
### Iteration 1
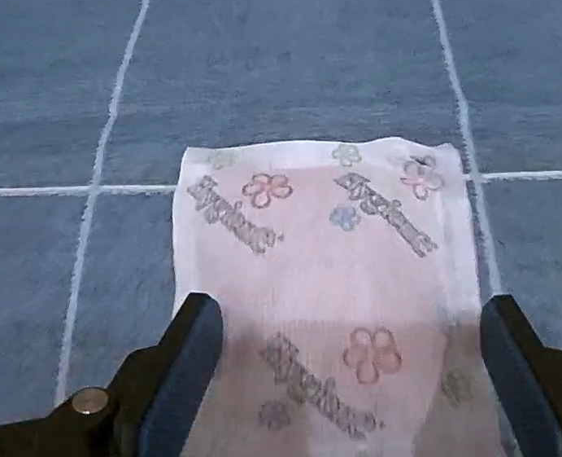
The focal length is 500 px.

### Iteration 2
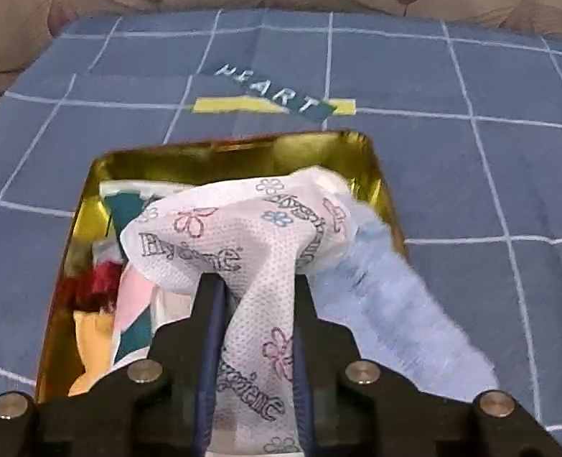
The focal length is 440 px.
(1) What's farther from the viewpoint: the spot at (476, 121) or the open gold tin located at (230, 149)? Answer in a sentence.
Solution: For the spot at (476, 121) versus the open gold tin located at (230, 149), the deeper object is the spot at (476, 121).
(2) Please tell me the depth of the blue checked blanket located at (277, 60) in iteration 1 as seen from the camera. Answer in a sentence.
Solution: The depth of the blue checked blanket located at (277, 60) in iteration 1 is 0.176 meters.
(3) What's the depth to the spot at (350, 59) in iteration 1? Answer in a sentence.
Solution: From the lens, the spot at (350, 59) in iteration 1 is about 0.174 meters away.
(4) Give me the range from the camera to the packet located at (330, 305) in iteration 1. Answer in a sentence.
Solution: The packet located at (330, 305) in iteration 1 appears at a camera distance of 0.126 meters.
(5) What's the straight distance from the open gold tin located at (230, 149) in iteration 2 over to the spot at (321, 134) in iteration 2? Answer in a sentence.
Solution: A straight line from the open gold tin located at (230, 149) in iteration 2 to the spot at (321, 134) in iteration 2 would be 0.057 meters long.
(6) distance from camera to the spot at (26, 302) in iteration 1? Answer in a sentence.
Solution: Judging by eye, the spot at (26, 302) in iteration 1 is 0.141 meters from the camera.
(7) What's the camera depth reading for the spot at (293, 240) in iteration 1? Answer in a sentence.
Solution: From the lens, the spot at (293, 240) in iteration 1 is about 0.134 meters away.
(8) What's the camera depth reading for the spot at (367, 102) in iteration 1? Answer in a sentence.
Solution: From where the picture was taken, the spot at (367, 102) in iteration 1 is about 0.165 meters away.
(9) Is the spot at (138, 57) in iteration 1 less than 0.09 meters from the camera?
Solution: No
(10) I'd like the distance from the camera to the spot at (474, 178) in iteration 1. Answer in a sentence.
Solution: Along the camera's viewing axis, the spot at (474, 178) in iteration 1 is 0.149 meters out.
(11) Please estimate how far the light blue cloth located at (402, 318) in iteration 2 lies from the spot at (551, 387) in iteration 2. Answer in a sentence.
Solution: The distance of the light blue cloth located at (402, 318) in iteration 2 from the spot at (551, 387) in iteration 2 is about 0.127 meters.
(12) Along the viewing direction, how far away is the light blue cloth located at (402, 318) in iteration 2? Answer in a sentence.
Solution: The distance from the camera to the light blue cloth located at (402, 318) in iteration 2 is 0.156 meters.
